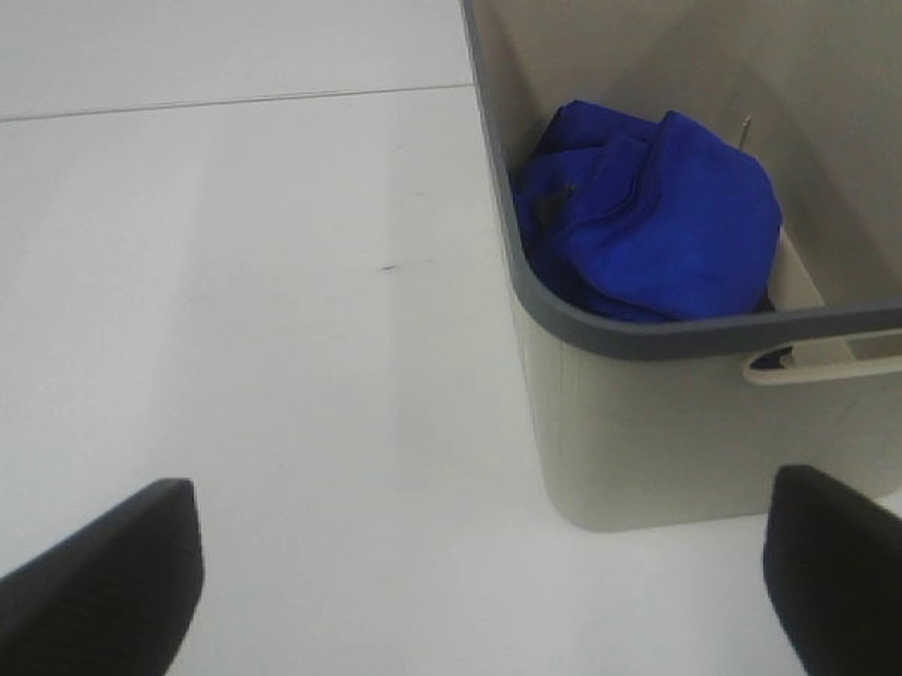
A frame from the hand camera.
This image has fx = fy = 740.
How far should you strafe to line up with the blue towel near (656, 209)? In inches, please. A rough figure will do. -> Right: 5 inches
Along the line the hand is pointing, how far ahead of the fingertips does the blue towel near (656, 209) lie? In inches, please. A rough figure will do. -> Approx. 15 inches
